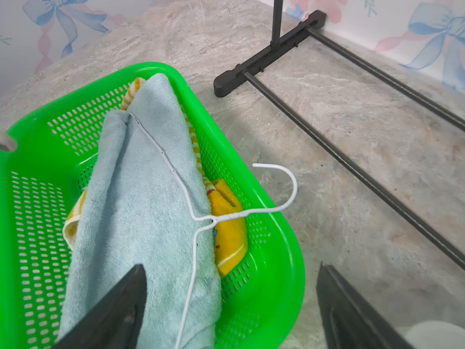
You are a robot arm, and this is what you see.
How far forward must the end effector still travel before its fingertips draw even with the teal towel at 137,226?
118 millimetres ahead.
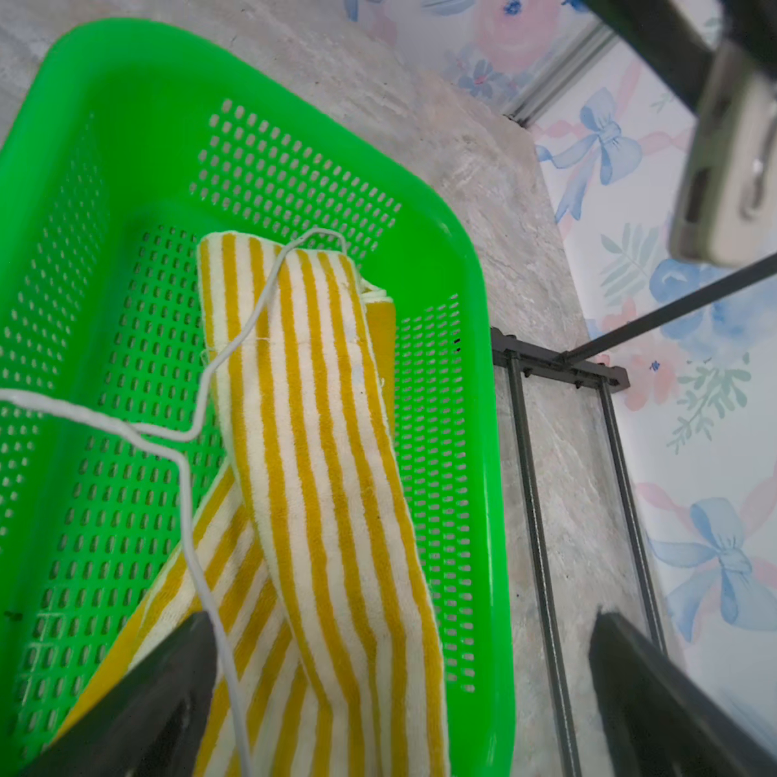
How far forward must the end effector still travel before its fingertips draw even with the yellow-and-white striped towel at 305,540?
100 millimetres ahead.
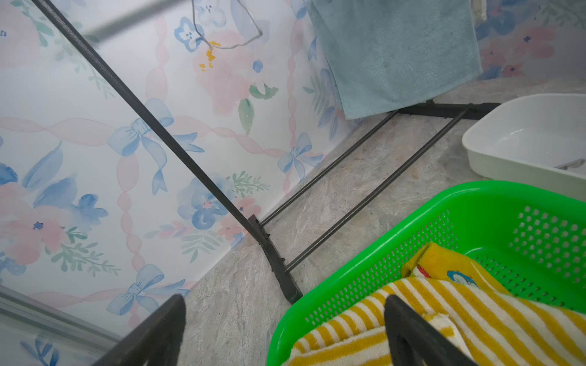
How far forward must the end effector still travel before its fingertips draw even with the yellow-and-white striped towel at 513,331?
43 millimetres ahead.
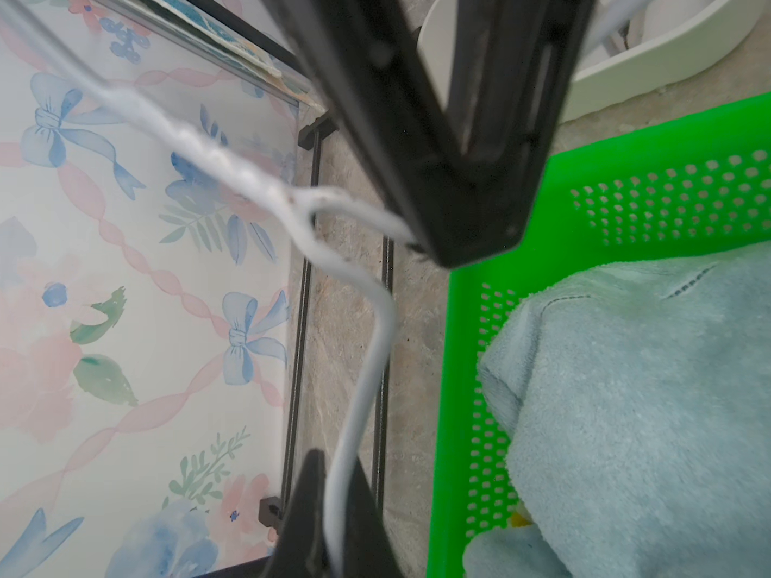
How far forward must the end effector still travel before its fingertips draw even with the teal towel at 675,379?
46 millimetres ahead.
